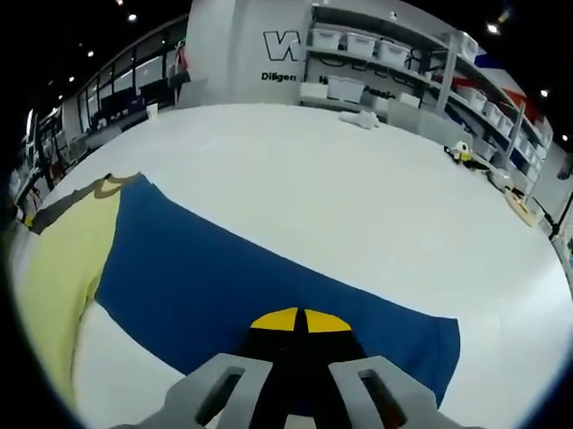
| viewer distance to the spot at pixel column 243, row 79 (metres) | 1.903 |
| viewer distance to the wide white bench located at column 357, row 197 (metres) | 0.238 |
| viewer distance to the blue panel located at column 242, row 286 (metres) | 0.133 |
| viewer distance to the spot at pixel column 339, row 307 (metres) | 0.127 |
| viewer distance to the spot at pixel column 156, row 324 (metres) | 0.096 |
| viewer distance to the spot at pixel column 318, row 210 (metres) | 0.211 |
